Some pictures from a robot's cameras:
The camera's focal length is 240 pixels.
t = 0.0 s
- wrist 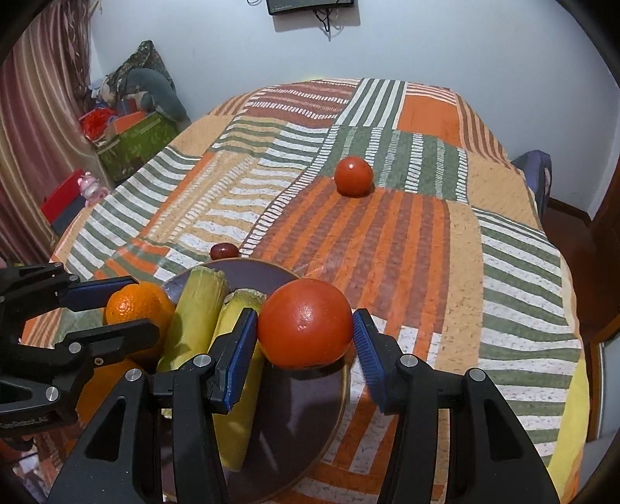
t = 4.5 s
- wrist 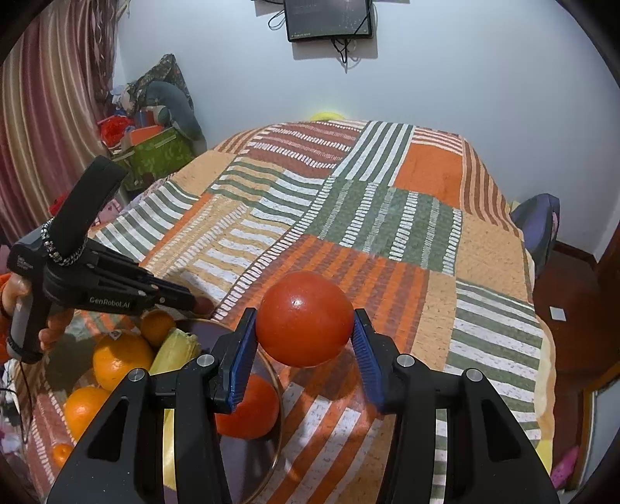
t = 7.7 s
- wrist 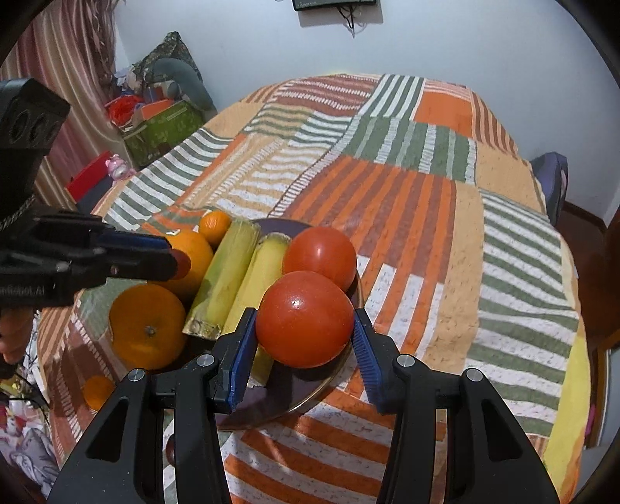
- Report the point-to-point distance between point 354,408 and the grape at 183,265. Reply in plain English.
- The grape at 183,265 lies at a distance from point 354,408 of about 5.5 inches.
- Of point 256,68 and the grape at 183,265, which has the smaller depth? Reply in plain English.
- Out of point 256,68 and the grape at 183,265, closest to the camera is the grape at 183,265.
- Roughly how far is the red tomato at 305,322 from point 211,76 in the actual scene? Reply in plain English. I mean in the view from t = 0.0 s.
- A straight line from the red tomato at 305,322 to point 211,76 would be 60.1 inches long.
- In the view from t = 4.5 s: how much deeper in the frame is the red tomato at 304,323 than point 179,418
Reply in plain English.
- From the viewpoint, the red tomato at 304,323 is farther than point 179,418 by approximately 1.9 inches.
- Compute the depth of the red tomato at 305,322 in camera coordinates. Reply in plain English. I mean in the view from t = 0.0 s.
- The distance from the camera to the red tomato at 305,322 is 4.1 inches.
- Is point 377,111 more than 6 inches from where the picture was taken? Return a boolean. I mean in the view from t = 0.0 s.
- true
